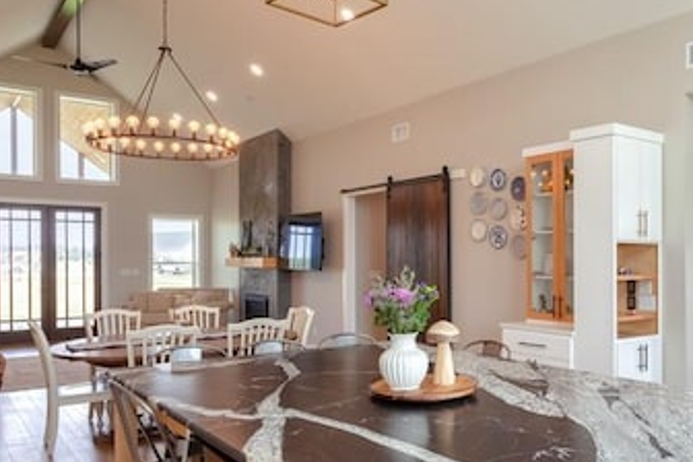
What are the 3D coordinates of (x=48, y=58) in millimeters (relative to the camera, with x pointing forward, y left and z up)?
(11965, 4699, 2729)

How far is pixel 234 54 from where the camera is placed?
8.35 meters

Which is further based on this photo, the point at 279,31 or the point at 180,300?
the point at 180,300

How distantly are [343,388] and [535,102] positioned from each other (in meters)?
3.82

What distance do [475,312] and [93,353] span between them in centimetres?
321

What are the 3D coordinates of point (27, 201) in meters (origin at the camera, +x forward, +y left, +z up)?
(11.73, 5.03, 0.40)

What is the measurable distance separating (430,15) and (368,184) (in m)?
2.54

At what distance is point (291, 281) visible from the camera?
969 cm

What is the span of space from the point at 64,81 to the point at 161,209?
2.49 meters

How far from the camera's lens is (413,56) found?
6347mm

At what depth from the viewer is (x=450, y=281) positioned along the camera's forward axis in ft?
20.8

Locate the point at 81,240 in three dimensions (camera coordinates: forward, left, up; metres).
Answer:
(12.11, 4.40, -0.24)

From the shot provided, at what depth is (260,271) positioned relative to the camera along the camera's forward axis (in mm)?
10017

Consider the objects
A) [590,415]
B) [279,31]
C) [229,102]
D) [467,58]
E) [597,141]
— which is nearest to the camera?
[590,415]

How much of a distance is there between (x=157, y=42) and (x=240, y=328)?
5.61 metres

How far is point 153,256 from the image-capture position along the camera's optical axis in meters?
12.5

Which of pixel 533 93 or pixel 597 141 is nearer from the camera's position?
pixel 597 141

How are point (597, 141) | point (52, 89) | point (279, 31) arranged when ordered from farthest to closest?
point (52, 89)
point (279, 31)
point (597, 141)

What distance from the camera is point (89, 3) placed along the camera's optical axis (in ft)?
31.3

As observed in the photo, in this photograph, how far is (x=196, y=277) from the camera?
42.2 feet

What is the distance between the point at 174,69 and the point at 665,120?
733cm

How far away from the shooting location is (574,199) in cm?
439
